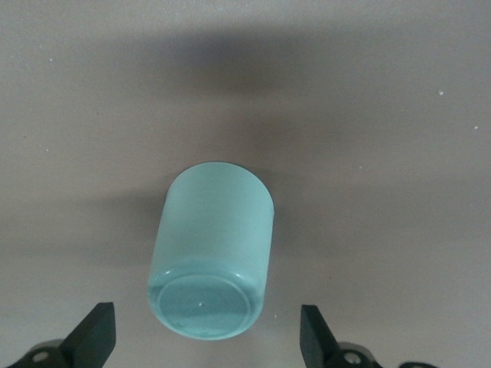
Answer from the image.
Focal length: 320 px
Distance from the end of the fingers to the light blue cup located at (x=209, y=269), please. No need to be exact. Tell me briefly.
The separation between the fingertips and the light blue cup located at (x=209, y=269) measures 40 mm.

